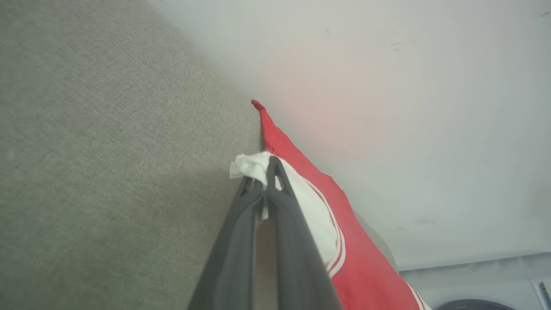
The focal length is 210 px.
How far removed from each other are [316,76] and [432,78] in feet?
0.82

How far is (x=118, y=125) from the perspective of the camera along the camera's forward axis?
0.19 m

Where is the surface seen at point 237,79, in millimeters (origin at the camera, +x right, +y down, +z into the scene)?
(-92, -166, 515)

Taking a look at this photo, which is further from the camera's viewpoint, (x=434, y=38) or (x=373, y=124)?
(x=373, y=124)

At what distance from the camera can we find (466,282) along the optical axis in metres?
0.98

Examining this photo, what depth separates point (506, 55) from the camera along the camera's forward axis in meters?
0.40

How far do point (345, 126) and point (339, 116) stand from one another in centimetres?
3.7

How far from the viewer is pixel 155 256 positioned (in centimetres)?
16.4

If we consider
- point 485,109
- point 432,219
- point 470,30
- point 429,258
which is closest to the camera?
point 470,30

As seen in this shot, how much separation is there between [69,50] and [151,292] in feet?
0.74

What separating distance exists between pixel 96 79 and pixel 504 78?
70.4 centimetres

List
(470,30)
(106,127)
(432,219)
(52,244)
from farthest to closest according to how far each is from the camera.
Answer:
1. (432,219)
2. (470,30)
3. (106,127)
4. (52,244)

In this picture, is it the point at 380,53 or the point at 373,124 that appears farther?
the point at 373,124

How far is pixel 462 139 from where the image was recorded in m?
0.53

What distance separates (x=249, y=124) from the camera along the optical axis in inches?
13.86

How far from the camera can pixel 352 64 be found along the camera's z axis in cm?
45.9

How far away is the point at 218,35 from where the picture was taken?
1.511 ft

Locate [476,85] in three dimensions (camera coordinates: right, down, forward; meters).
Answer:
(0.442, -0.135, 0.445)

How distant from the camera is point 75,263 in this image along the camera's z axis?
12.8 cm

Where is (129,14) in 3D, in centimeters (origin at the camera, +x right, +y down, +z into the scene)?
(-19.5, -17.7, 27.1)

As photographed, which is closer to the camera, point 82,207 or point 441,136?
point 82,207

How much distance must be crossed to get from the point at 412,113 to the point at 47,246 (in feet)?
2.07

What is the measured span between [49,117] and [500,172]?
92.7 centimetres
